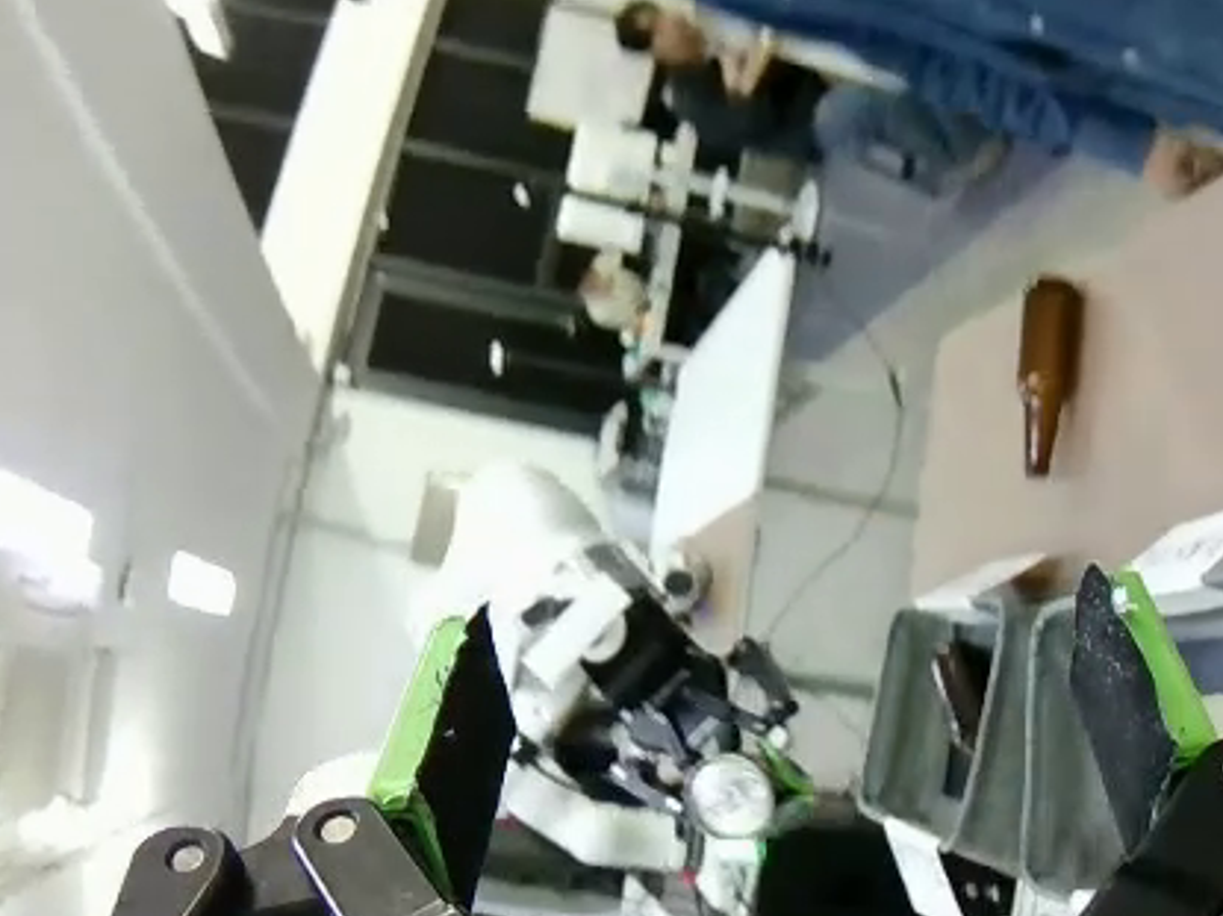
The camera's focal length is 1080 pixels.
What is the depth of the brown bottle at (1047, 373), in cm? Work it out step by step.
Real span ≈ 19.2 cm
Edge pixels: (1040, 476), (1055, 279)
Apparent span = √((1055 − 1040)² + (476 − 279)²) = 198 px
Distance from the camera = focal length × real span ÷ apparent span = 1080 × 19.2 ÷ 198 = 104.7 cm
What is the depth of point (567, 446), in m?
5.894
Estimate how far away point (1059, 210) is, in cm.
285.7
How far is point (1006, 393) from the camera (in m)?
1.151
